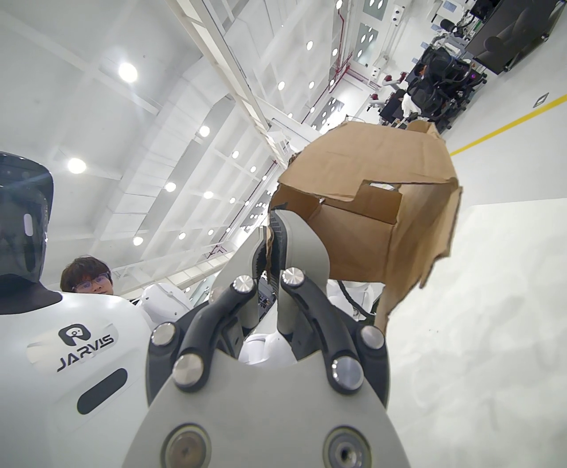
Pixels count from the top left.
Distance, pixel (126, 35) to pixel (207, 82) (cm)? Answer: Best guess: 137.0 cm.
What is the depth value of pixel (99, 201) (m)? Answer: Maybe 3.361 m.
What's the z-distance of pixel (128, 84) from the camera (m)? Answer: It's about 2.946 m away.
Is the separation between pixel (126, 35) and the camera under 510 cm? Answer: yes
